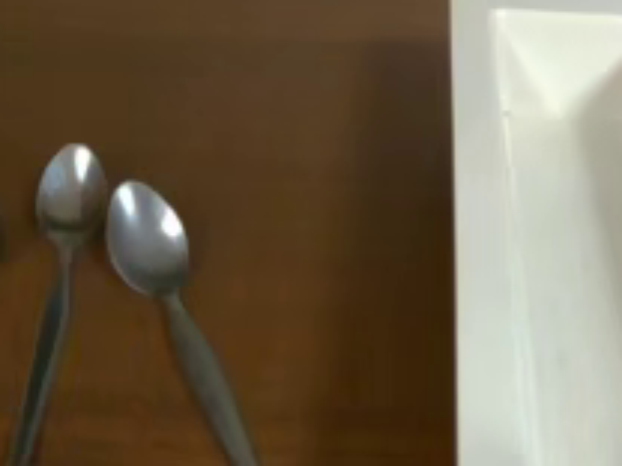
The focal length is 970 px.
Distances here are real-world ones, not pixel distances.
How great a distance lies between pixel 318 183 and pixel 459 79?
73mm

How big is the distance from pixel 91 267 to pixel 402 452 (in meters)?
0.137

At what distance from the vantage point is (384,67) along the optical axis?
0.471m

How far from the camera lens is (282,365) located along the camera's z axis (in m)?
0.328

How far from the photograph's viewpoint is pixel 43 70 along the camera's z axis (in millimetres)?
473

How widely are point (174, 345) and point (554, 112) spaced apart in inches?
8.28

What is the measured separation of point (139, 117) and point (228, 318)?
13.5 cm

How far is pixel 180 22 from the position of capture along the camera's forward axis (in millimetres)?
509

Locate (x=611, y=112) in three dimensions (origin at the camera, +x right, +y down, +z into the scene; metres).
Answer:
(0.135, -0.055, 0.431)

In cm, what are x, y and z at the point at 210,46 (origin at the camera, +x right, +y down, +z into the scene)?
(-5.1, -9.6, 48.9)

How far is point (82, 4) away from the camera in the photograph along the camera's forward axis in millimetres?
526

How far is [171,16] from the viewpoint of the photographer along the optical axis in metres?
0.512

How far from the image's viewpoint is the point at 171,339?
0.336 m

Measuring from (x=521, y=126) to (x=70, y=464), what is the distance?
247 millimetres

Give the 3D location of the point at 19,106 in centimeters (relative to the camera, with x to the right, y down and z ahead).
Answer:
(-13.5, -6.0, 45.0)

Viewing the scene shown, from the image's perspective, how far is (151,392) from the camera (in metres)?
0.320

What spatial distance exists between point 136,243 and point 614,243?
7.17 inches

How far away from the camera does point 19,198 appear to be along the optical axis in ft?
1.303
